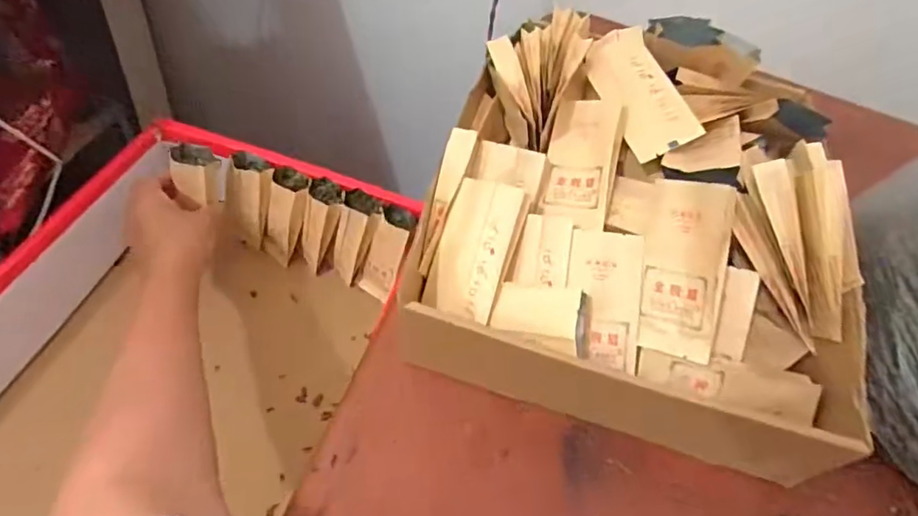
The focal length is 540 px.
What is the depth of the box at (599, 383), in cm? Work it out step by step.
Opposite edges: (405, 339), (864, 392)
Physical size ≈ 34.8 cm
Apparent size = sqrt((864 - 405)^2 + (392 - 339)^2) = 462 px
Depth = focal length * physical size / apparent size = 540 * 34.8 / 462 = 40.7 cm
